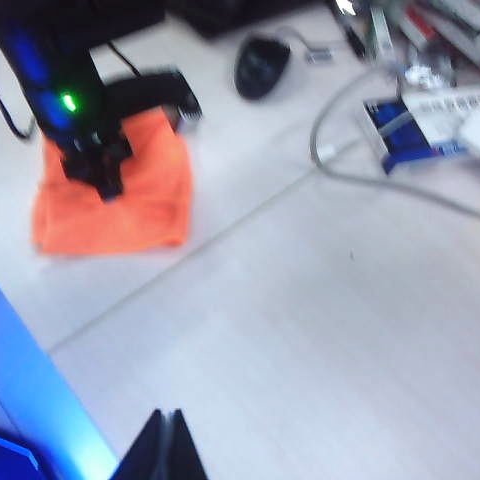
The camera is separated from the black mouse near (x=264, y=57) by 55.0 cm.
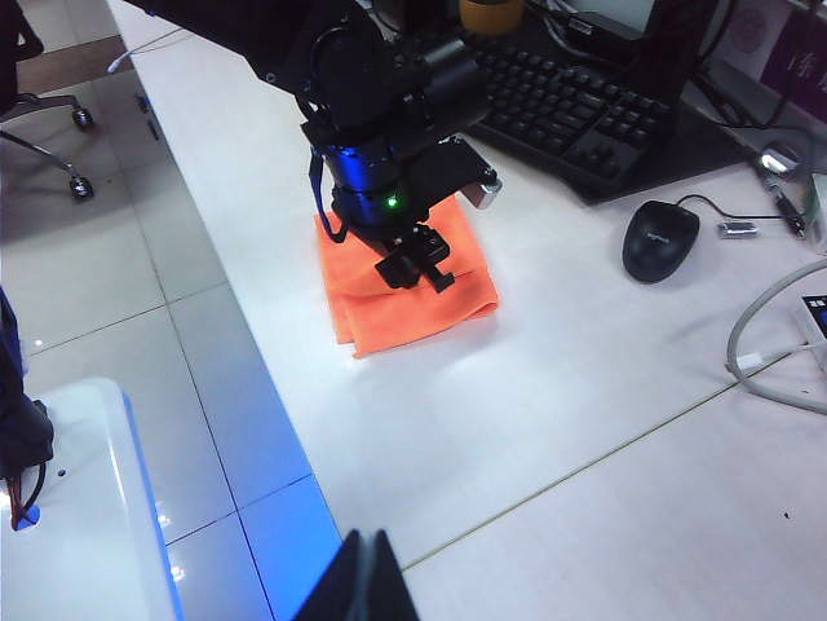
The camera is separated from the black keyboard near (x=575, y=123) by 65.1 cm.
